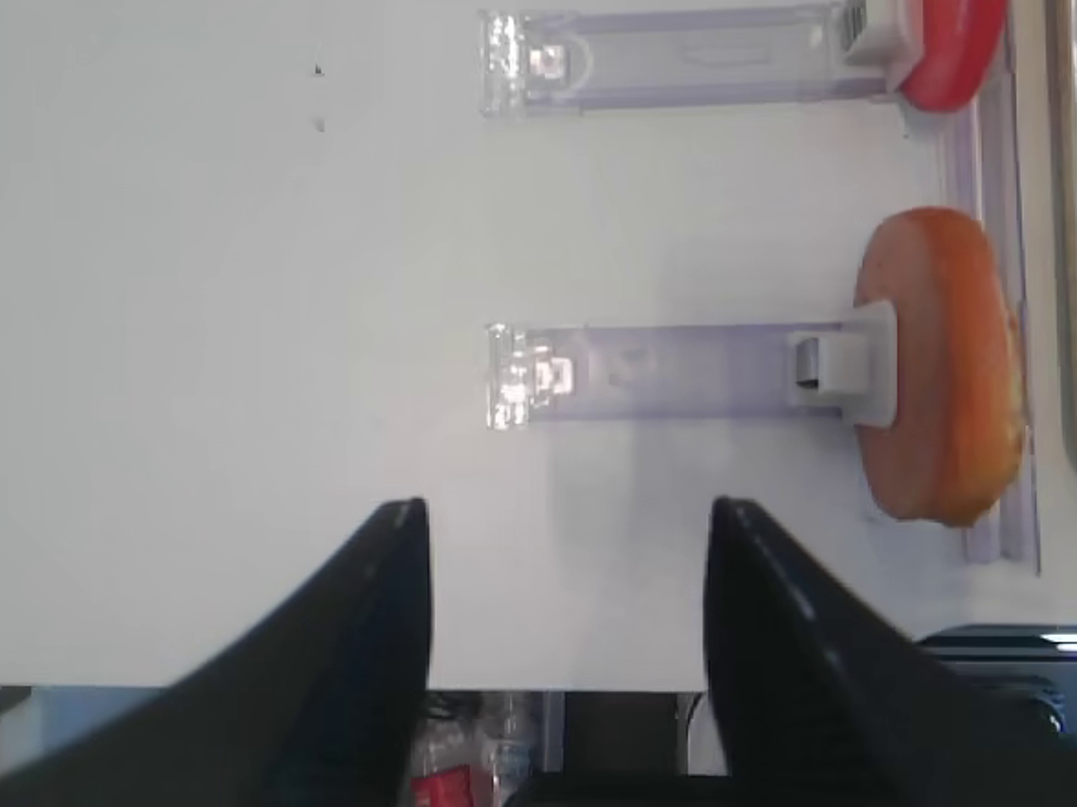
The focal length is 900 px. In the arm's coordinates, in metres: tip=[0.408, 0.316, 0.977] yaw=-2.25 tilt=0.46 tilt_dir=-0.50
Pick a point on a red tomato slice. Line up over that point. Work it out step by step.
Red tomato slice: at (953, 10)
Where the gripper would land: (610, 449)
Gap right in the image ~ 0.103 m
Gap up in the image ~ 0.130 m
Image right, in the arm's axes = (cos(yaw), sin(yaw)) = (cos(-2.25), sin(-2.25)) = (-0.628, -0.778)
Image up, in the arm's axes = (-sin(yaw), cos(yaw)) = (0.778, -0.628)
Move = gap right * image right + gap up * image up = 0.103 * (-0.628, -0.778) + 0.130 * (0.778, -0.628) = (0.036, -0.162) m
Goal = tip + move = (0.408, 0.316) + (0.036, -0.162) = (0.444, 0.154) m
Length of the move = sqrt(0.036**2 + (-0.162)**2) = 0.166 m
Already lined up (within 0.02 m)? 0.166 >= 0.02, so no
